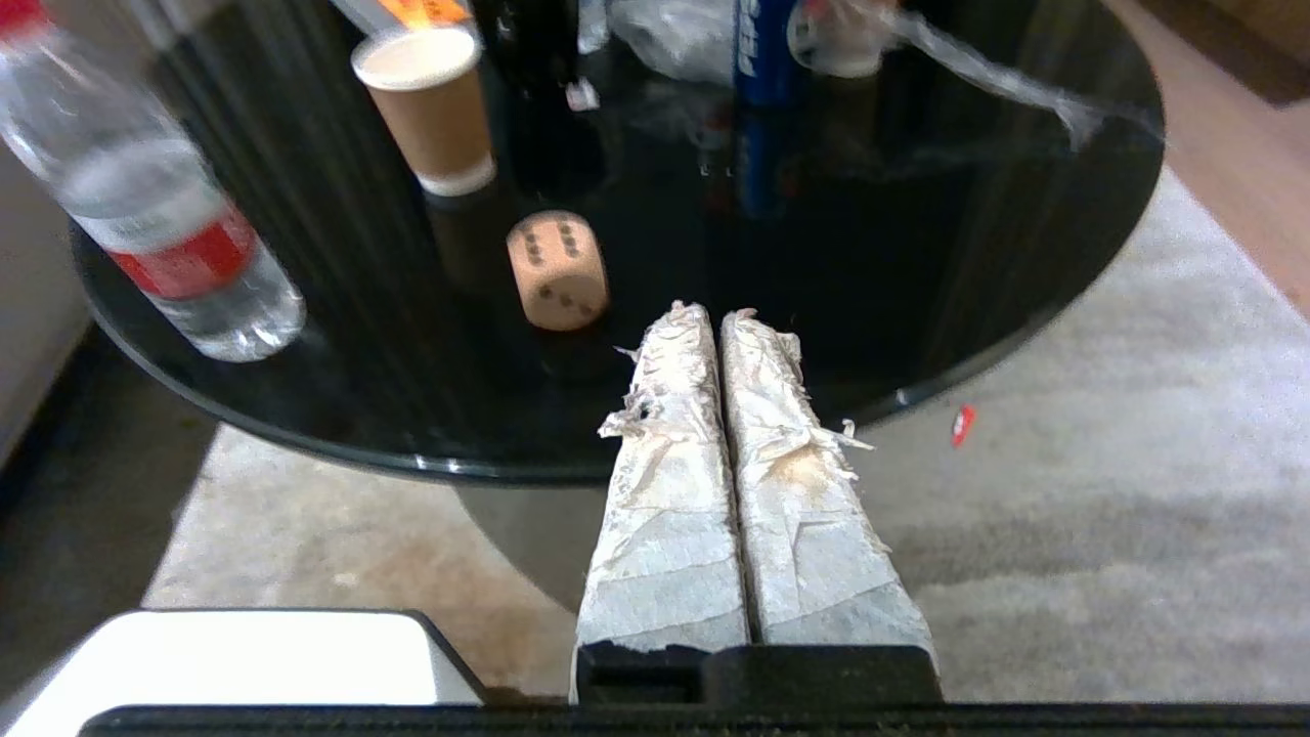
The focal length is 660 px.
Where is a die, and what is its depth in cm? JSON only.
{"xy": [553, 244], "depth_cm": 38.4}
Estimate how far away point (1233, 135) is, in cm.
116.5
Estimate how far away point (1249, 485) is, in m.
0.759
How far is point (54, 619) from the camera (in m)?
0.765
